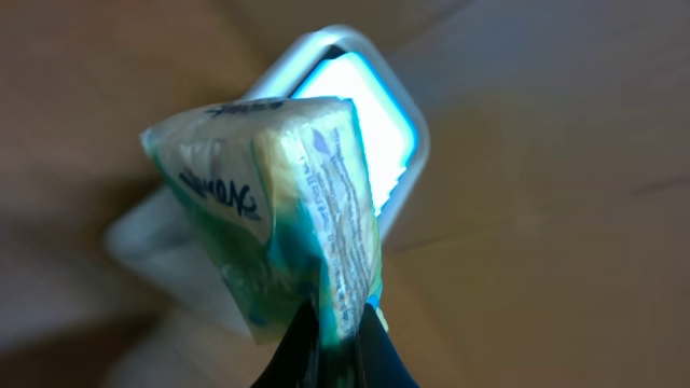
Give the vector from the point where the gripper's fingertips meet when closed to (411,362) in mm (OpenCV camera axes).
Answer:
(52, 93, 166)

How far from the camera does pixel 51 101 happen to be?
14.0cm

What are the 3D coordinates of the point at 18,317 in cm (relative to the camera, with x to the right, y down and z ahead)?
(-10.8, 4.2, 11.6)

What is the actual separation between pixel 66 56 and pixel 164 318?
0.12m

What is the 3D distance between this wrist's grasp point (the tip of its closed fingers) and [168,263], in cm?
9.6

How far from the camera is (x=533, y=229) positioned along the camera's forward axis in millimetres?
251

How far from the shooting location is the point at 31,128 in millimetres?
133

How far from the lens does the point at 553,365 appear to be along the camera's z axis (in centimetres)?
32.5

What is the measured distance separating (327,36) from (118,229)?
11.8 cm

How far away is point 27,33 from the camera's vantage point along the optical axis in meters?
0.14

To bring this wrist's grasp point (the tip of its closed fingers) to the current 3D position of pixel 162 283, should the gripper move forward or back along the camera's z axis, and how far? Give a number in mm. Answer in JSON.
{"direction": "forward", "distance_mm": 56}

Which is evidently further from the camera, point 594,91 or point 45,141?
point 594,91

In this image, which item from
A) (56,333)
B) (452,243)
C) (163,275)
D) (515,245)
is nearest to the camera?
(56,333)

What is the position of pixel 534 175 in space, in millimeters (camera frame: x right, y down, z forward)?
(126, -11, 228)

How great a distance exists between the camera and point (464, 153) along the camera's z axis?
0.24 meters

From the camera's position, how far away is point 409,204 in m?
0.28

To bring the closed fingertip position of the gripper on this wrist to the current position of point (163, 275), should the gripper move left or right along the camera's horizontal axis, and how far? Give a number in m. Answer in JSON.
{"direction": "left", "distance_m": 0.078}

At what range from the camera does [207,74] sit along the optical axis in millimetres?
200

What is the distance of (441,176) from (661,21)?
0.14 meters

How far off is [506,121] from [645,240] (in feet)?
0.39

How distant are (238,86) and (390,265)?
172 millimetres

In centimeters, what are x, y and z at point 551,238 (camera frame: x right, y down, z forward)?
(15.0, 3.3, 24.9)

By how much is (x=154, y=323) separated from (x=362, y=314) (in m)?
0.11

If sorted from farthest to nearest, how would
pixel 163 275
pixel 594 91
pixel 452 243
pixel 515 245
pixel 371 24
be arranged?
pixel 452 243
pixel 515 245
pixel 371 24
pixel 594 91
pixel 163 275

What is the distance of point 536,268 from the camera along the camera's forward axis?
0.27 m

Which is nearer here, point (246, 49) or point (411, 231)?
point (246, 49)

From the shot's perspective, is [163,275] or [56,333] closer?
[56,333]
